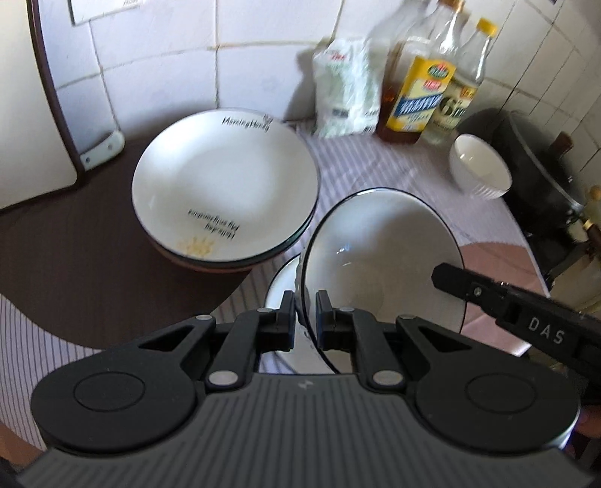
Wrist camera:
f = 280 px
> What's the distance from my viewpoint to the spot at pixel x=296, y=52? Roughly is fine.
It's about 31 cm away.
> What's the distance from my viewpoint to the spot at pixel x=146, y=354? Roughly is fine.
It's about 6 cm away.
> What's the distance from my viewpoint to the spot at pixel x=236, y=24? Roughly is fine.
It's about 25 cm away.
> What's the distance from my viewpoint to the spot at pixel x=387, y=100? Roughly is fine.
It's about 38 cm away.
> What's the distance from my viewpoint to the spot at pixel x=134, y=153? Roughly is fine.
It's about 33 cm away.
> What's the distance from my viewpoint to the spot at pixel x=473, y=220? Roughly is fine.
It's about 37 cm away.
> Find the depth of the spot at pixel x=159, y=136. Roughly is fine.
The depth is 28 cm.
> Distance between the spot at pixel x=146, y=354 and the spot at pixel x=296, y=52 please
Roughly is fine.
37 cm
